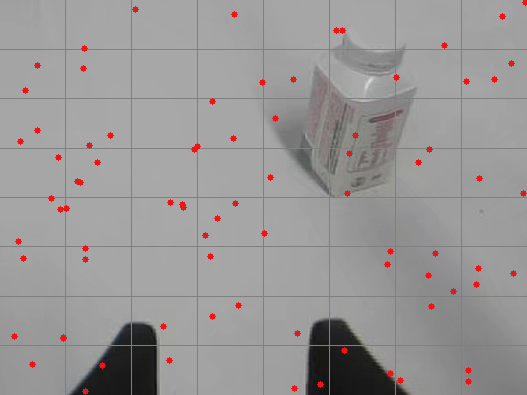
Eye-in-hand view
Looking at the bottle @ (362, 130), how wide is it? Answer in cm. 6.1 cm.
